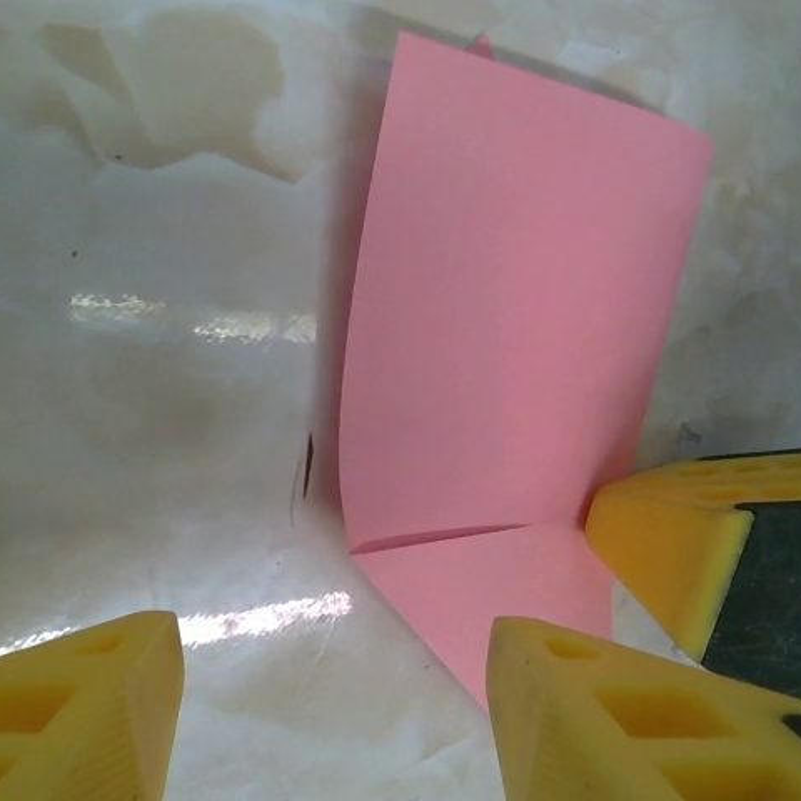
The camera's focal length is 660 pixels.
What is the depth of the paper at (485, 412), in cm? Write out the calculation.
Physical span ≈ 13.4 cm
Edges: (434, 646), (558, 84)
Span in pixels = √((558 − 434)² + (646 − 84)²) = 576 px
Distance from the camera = focal length × physical span / span in pixels = 660 × 13.4 / 576 = 15.4 cm
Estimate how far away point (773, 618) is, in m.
0.127
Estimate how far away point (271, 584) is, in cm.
13.4
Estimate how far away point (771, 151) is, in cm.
18.8
